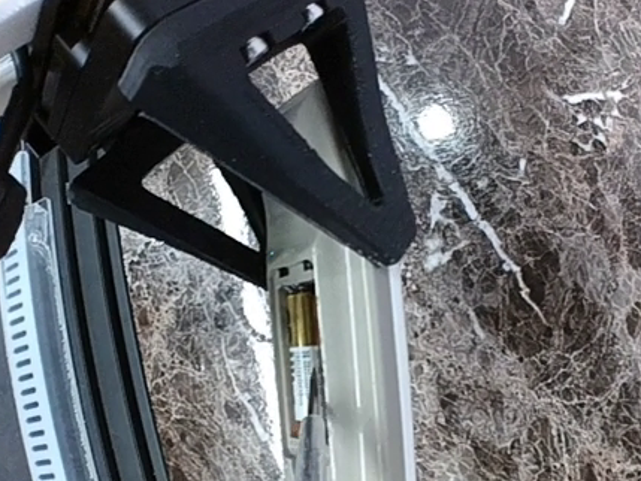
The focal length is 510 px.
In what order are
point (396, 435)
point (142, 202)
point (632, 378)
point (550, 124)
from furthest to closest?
point (550, 124), point (632, 378), point (142, 202), point (396, 435)

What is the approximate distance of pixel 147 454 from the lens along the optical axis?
0.30 metres

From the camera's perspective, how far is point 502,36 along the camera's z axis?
0.29 metres

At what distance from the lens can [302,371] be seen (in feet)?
0.47

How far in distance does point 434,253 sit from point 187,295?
152 mm

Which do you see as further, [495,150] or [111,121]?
[495,150]

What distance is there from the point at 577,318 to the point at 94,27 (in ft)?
0.85

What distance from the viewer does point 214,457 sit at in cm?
28.7

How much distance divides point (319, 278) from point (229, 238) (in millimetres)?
41

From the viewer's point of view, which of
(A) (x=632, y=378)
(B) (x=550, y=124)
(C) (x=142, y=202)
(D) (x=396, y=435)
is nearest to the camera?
(D) (x=396, y=435)

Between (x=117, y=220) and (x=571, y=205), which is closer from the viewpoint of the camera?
(x=117, y=220)

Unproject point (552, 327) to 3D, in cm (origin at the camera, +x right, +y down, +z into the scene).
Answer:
(12.5, 4.5, 25.5)

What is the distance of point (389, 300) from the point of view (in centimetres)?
12.9

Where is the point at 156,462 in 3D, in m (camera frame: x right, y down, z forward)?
(-0.106, 0.142, 0.296)

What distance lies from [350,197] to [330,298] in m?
0.03

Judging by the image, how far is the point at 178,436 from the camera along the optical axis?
11.64 inches

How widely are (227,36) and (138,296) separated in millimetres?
262

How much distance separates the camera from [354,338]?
0.13m

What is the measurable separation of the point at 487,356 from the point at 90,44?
23.9 cm

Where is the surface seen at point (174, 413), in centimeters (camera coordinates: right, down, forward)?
(-9.2, 10.7, 29.9)

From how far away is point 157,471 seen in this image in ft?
0.97

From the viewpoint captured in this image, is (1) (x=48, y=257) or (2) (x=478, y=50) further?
(1) (x=48, y=257)

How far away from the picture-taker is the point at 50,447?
31.6 cm
